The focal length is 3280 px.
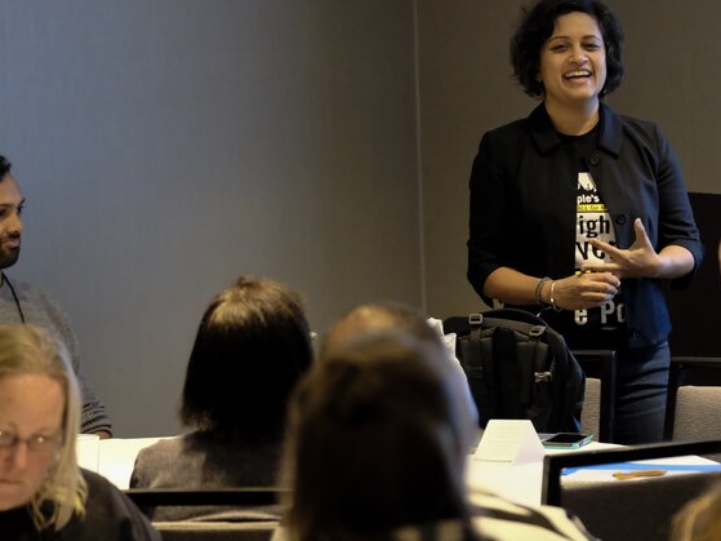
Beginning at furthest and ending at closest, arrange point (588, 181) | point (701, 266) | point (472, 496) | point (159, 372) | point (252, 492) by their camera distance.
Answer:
point (159, 372) > point (701, 266) > point (588, 181) > point (252, 492) > point (472, 496)

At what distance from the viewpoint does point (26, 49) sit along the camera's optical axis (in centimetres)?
1260

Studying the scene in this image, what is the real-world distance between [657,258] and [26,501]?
466cm

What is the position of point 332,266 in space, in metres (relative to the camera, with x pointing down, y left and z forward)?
(-0.02, 0.13, 15.38)

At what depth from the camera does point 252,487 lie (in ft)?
19.1

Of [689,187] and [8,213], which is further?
[689,187]

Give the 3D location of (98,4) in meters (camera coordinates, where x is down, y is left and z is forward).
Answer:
(-1.06, 1.05, 13.19)

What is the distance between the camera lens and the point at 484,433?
7.74m

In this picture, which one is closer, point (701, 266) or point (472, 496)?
point (472, 496)

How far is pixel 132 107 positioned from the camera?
13470mm

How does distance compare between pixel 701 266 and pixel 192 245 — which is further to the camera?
pixel 192 245

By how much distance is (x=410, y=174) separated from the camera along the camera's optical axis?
53.3ft

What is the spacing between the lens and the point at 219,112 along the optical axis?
1424 centimetres

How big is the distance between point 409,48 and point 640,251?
6.79 meters

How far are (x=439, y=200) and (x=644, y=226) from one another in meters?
6.64

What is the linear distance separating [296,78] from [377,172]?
3.51ft

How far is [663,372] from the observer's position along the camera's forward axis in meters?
9.84

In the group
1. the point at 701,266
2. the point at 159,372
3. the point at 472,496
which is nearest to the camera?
the point at 472,496

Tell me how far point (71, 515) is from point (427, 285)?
1133 centimetres

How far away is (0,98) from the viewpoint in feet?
40.7

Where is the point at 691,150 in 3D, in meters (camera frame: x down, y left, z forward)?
(-0.56, -1.54, 15.19)

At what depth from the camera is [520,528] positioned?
394cm

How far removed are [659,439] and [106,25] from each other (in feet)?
14.1
